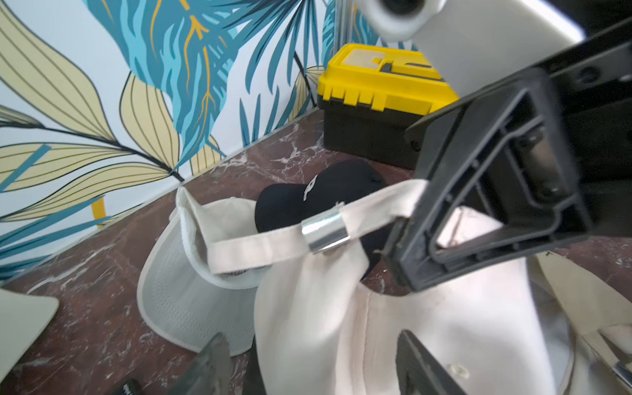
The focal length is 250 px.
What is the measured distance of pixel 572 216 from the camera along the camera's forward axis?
0.102 meters

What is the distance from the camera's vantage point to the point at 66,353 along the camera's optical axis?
31.8 centimetres

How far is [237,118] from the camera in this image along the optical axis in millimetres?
601

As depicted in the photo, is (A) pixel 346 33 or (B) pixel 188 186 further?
(A) pixel 346 33

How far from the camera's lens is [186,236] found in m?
0.344

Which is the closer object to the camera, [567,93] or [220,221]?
[567,93]

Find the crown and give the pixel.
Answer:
(441,313)

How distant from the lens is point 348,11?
676 millimetres

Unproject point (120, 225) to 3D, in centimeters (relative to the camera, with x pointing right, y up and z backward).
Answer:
(-35.3, -4.7, -45.2)

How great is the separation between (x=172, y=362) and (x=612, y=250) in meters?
0.700

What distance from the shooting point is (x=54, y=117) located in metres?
0.362

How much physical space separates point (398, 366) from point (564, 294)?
1.112 ft

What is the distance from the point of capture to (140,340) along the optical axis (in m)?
0.329

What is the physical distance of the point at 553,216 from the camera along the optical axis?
100 millimetres

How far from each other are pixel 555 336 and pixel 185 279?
0.487m

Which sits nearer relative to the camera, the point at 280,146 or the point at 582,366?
the point at 582,366

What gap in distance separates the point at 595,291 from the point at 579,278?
2.1 centimetres

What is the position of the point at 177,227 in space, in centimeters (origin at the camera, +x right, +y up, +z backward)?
(-18.8, -3.8, -34.1)
